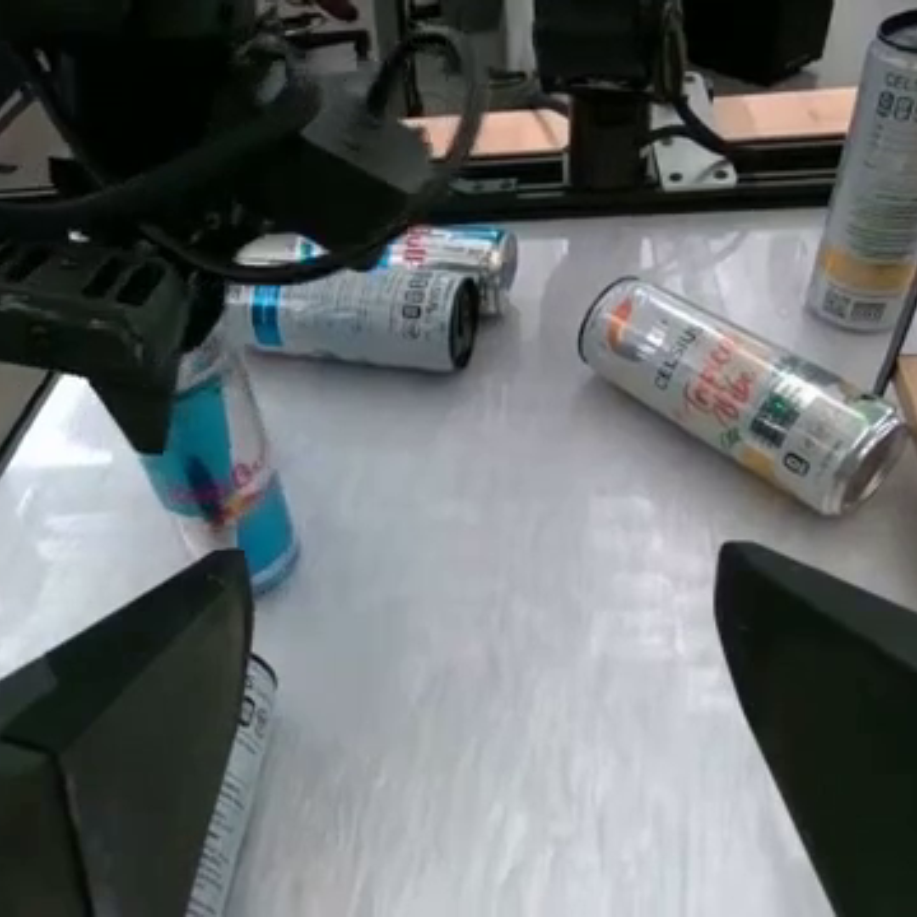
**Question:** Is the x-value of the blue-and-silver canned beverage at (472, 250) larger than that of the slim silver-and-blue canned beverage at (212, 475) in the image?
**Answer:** yes

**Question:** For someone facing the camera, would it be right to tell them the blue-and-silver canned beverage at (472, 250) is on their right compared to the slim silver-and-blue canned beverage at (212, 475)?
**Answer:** no

